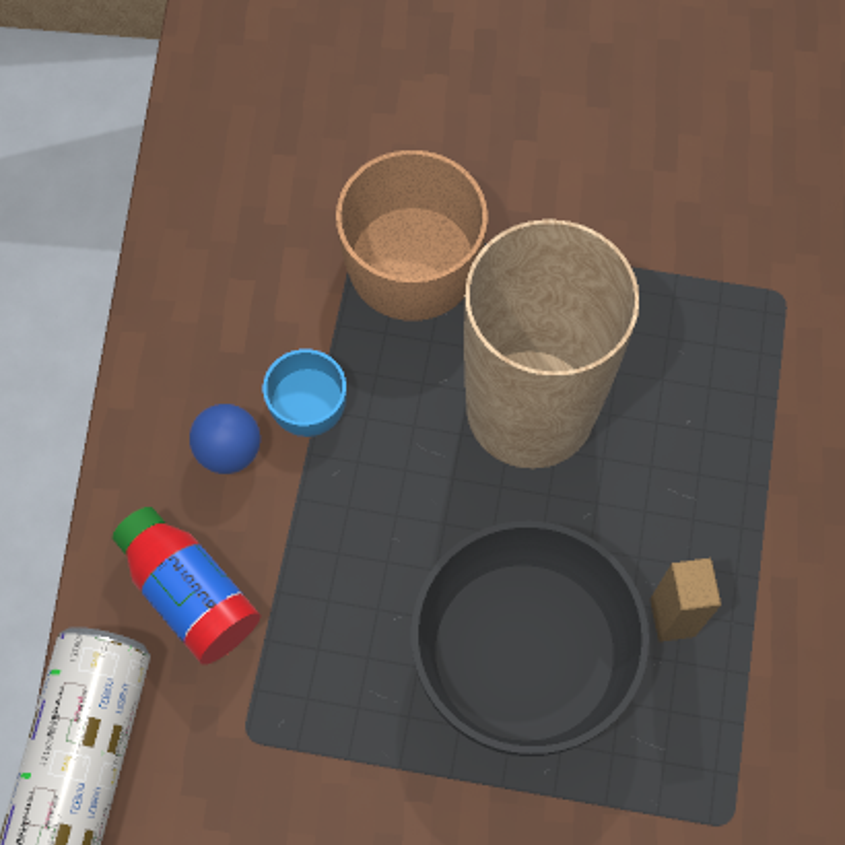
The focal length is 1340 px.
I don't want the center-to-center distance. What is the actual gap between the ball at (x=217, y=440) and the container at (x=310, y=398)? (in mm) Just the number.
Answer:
11
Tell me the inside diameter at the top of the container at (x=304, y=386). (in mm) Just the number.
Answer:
47
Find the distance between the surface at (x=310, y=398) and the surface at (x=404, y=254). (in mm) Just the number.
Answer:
119
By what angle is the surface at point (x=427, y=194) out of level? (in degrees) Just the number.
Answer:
84
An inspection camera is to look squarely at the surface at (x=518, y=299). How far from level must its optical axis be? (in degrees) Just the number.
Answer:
2
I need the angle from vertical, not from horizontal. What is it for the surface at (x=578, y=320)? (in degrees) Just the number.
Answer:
2
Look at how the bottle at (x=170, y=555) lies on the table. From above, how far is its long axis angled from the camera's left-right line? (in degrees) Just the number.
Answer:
49
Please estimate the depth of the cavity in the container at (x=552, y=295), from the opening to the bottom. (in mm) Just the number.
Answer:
150
